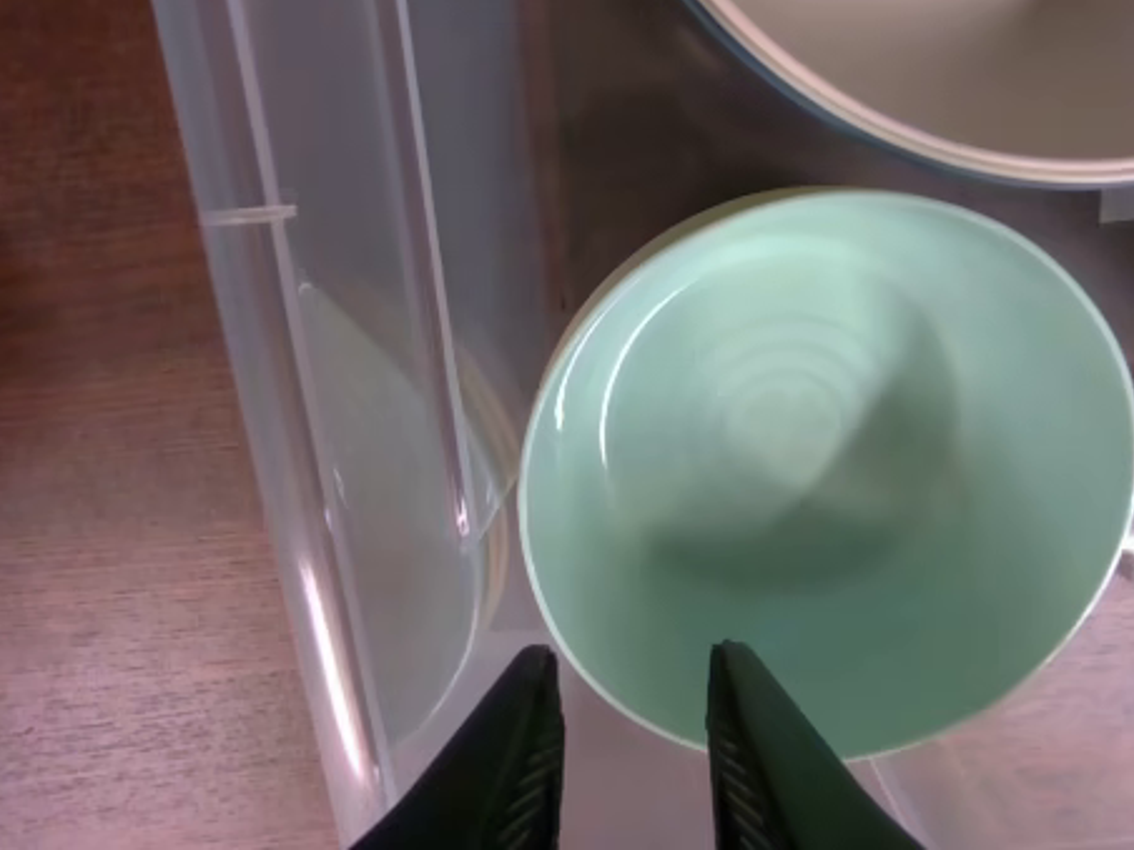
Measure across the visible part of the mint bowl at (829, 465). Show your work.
True size: about 12.4 cm
Edge pixels: (527, 444), (1129, 500)
Size in pixels = sqrt((1129 - 527)^2 + (500 - 444)^2) = 605 px
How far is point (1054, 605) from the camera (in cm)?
17.6
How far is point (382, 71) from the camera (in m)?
0.20
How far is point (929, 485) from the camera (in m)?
0.21
